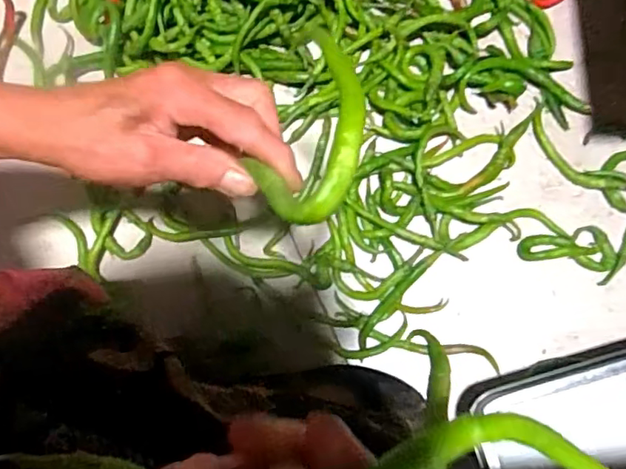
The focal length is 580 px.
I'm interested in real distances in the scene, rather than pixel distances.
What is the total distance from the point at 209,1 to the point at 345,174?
1.629 ft

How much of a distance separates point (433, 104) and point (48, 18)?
0.502 meters

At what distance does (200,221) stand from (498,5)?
0.457 meters

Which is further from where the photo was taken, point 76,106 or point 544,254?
point 544,254

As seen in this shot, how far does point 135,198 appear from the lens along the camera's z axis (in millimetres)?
684

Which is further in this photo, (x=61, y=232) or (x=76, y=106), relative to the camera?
(x=61, y=232)

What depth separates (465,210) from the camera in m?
0.654

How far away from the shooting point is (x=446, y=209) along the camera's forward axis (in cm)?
66.0

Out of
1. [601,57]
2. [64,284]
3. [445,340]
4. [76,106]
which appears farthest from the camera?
[601,57]

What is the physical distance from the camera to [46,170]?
2.320 feet

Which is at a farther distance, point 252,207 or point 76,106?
point 252,207

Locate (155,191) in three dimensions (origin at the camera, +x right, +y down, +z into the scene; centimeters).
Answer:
(-18.6, -5.1, 68.5)

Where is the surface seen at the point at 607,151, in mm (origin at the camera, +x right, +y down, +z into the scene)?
(352, -99, 693)

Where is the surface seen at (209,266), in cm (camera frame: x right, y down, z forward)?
(-12.0, 3.7, 67.2)

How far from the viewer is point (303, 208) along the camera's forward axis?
290 millimetres

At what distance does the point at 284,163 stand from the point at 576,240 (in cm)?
48.1

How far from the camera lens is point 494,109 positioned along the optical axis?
707 mm

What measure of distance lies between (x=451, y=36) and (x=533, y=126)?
14.9 centimetres

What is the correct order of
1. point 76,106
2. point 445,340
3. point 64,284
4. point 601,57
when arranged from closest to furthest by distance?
1. point 76,106
2. point 64,284
3. point 445,340
4. point 601,57

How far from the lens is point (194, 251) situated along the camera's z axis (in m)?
0.677

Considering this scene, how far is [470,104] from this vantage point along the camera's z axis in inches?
27.90

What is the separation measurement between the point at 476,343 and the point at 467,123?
0.265 m

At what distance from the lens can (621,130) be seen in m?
0.716
